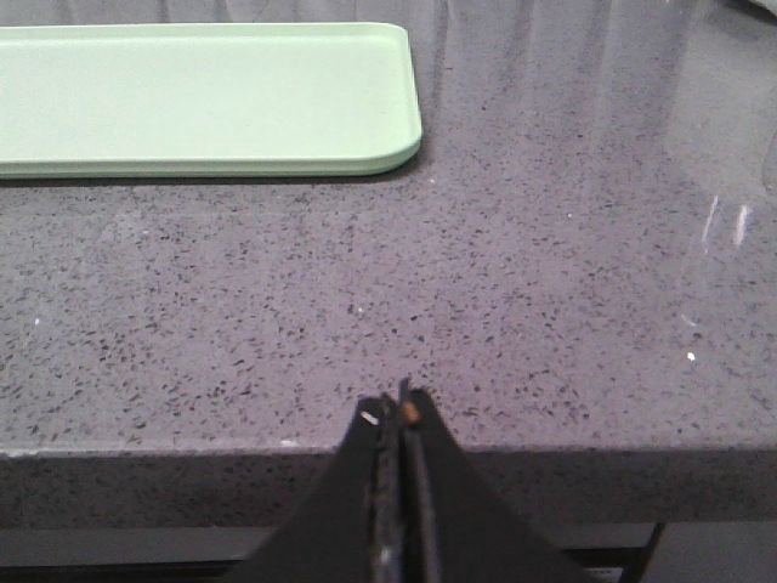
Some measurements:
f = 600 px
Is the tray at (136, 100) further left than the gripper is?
Yes

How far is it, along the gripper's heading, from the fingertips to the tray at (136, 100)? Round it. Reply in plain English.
The forward distance from the fingertips along the tool axis to the tray at (136, 100) is 0.30 m.

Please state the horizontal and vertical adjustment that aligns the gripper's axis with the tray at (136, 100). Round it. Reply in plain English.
Aligning the claw with the tray at (136, 100) in the gripper's own frame takes 0.16 m left and 0.04 m up.

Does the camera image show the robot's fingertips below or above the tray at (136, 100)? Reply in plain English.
In the camera image, the robot's fingertips are below the tray at (136, 100).

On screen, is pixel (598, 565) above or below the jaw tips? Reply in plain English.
Pixel (598, 565) appears below the jaw tips in the frame.

